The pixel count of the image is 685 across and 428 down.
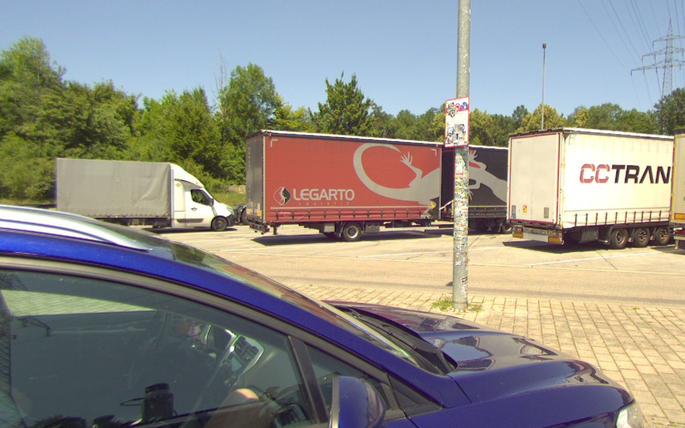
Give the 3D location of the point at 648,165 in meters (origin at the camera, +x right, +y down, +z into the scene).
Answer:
(11.44, -1.74, 16.94)

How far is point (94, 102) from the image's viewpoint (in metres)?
38.5

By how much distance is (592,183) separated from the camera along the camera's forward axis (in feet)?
51.8

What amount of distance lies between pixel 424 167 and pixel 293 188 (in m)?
5.86

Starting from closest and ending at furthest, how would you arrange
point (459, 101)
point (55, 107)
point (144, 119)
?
point (459, 101)
point (55, 107)
point (144, 119)

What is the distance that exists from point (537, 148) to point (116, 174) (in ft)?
58.0

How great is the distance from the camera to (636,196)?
16774 millimetres

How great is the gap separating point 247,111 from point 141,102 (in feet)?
36.8

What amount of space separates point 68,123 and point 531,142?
37.2 m

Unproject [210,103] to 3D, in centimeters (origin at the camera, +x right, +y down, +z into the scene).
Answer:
(-1221, -998, 4720)

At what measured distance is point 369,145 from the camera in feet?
63.5

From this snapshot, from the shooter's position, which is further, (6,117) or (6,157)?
(6,117)

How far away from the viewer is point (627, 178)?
16.5 m

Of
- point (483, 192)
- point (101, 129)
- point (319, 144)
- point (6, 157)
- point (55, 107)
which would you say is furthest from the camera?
point (101, 129)

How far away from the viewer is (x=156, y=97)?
46074mm

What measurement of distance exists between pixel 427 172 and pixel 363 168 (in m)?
3.10

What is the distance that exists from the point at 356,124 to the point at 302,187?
27.6 m

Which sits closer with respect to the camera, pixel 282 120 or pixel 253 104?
pixel 282 120

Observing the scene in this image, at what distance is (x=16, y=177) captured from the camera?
3067 cm

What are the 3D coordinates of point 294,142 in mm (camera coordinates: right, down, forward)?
(-1712, -2520, 18116)

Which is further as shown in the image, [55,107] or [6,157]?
[55,107]

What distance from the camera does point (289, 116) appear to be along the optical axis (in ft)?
146

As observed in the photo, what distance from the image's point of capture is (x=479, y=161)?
21.7 m
